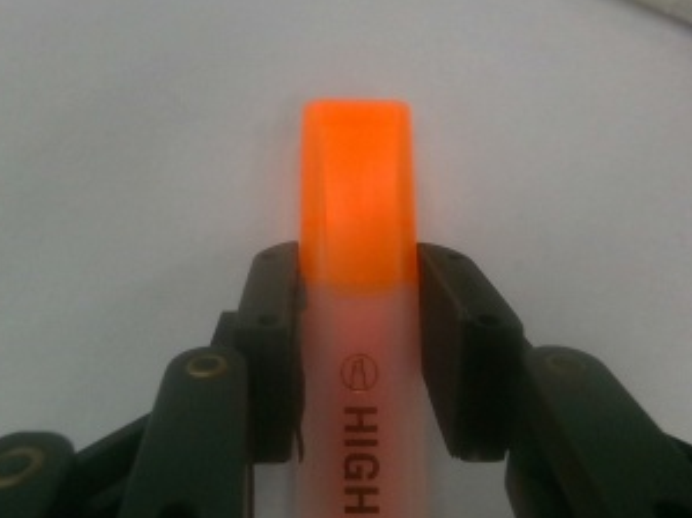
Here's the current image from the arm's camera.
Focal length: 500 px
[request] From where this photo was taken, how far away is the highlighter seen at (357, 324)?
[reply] 8.5 centimetres
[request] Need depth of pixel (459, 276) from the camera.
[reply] 8.4 centimetres
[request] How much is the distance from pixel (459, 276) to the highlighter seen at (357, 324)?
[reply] 1.9 centimetres
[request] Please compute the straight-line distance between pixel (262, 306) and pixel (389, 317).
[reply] 2.3 centimetres
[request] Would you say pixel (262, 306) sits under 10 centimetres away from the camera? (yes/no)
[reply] Yes
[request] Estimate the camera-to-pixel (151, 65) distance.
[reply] 12.0 centimetres
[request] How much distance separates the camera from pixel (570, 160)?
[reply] 13.2 centimetres
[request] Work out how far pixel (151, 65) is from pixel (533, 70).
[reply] 9.9 centimetres
